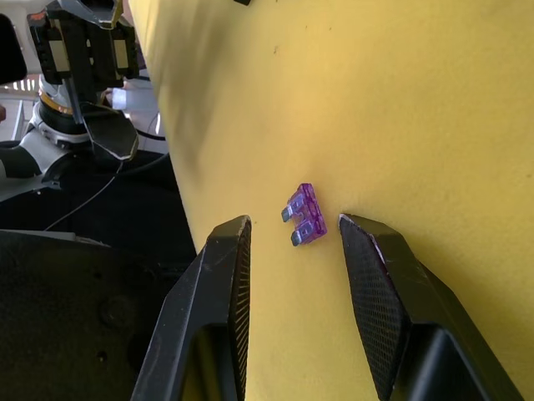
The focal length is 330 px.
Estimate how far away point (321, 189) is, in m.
0.111
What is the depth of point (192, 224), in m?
0.221
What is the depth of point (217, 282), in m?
0.065
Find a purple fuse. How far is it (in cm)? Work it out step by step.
Pixel: (304, 215)
Opposite edges: (294, 193), (311, 241)
Apparent span = sqrt((311 - 294)^2 + (241 - 193)^2) = 51 px
True span ≈ 1.7 cm
Depth = focal length * true span / apparent span = 330 * 1.7 / 51 = 11.0 cm
